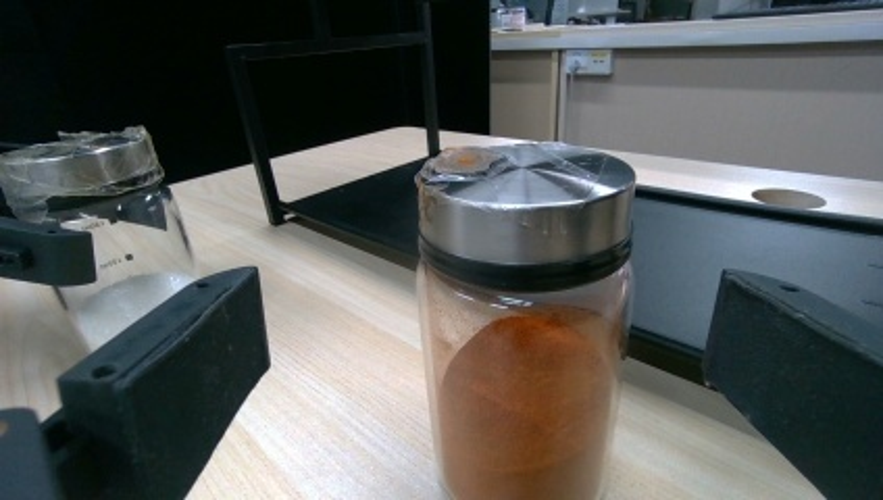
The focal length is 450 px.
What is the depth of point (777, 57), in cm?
127.6
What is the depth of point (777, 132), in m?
1.339
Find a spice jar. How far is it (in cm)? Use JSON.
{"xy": [525, 203], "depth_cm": 10.9}
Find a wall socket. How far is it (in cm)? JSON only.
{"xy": [586, 61], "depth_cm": 163.5}
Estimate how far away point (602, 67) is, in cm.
160.6
